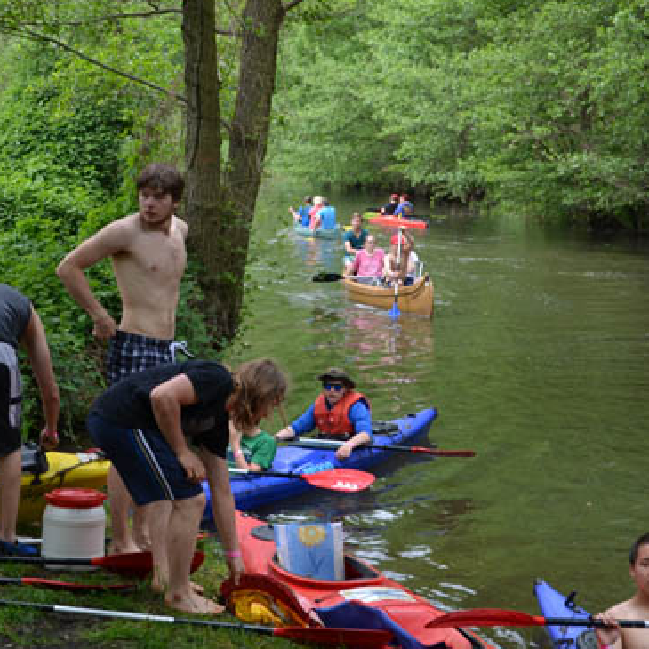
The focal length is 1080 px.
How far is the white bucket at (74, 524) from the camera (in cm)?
486.3
